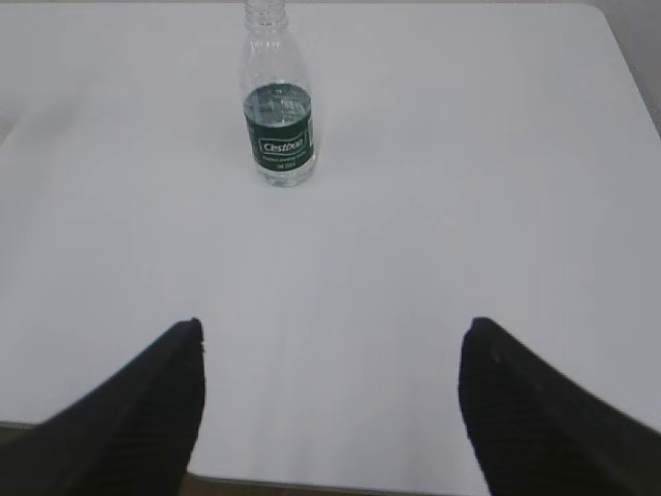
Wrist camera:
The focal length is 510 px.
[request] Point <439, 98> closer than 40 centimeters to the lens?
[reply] no
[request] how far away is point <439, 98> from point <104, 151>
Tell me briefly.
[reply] I get 36 centimeters.
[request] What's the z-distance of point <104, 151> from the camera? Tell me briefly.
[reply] That's 52 centimeters.
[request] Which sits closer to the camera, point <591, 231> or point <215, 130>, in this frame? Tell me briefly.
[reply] point <591, 231>
